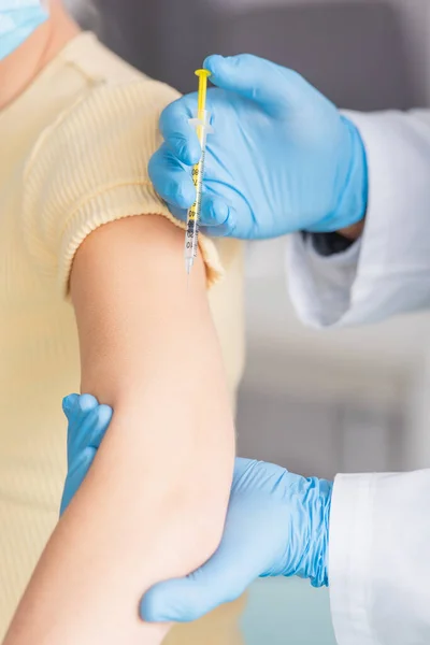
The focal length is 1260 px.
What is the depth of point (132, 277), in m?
0.701
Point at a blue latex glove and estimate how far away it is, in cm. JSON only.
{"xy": [248, 534], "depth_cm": 71.9}
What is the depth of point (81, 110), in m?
0.749
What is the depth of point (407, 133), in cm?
97.2
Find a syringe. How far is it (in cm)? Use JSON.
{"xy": [198, 173], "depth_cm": 76.0}
